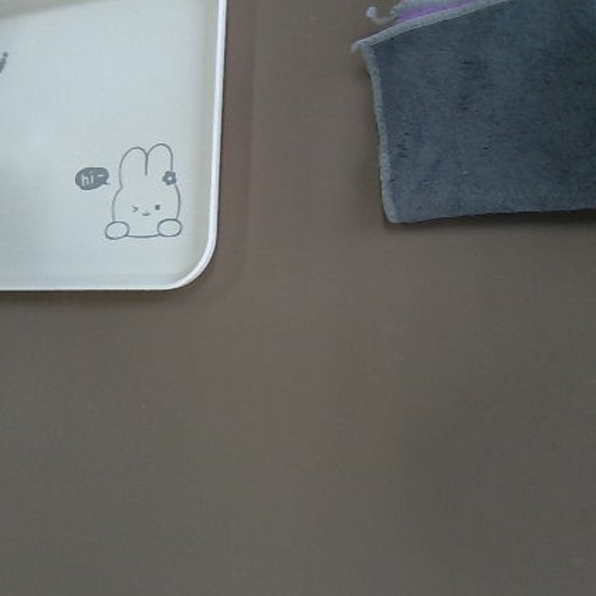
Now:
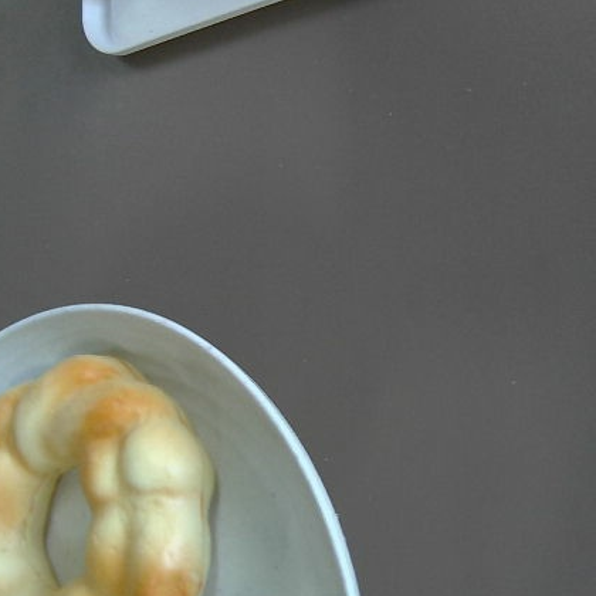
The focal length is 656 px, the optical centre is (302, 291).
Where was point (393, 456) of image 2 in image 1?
out of view
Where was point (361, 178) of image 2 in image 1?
[62, 453]
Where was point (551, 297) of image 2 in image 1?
[173, 588]
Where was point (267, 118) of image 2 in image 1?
[3, 381]
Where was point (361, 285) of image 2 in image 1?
[52, 543]
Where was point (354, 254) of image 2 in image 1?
[50, 516]
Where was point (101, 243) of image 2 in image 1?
out of view
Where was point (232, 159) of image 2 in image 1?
out of view
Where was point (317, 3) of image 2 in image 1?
[49, 295]
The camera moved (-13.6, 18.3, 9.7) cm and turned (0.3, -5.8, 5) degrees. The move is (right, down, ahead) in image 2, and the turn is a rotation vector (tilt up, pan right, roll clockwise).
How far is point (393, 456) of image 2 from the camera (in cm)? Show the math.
Same point in image 1: out of view, so can't triangulate
Estimated depth ≈ 33.1 cm
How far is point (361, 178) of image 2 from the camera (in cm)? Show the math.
Same point in image 1: (62, 453)
Lens distortion: small
With the camera's turn undone = (62, 453) rotated by (-0.3, 5.8, -5) degrees = (149, 469)
Shift in y = 469 - 178 = 291 px
Pixels from centre = 469 - 291 = 178 px
Depth = (focal length * move down - pixels from centre * move ahead) / shift = (656 * 18.3 - 178 * 9.7) / 291 = (12004.8 - 1726.6) / 291 = 10278.2 / 291 = 35.3 cm
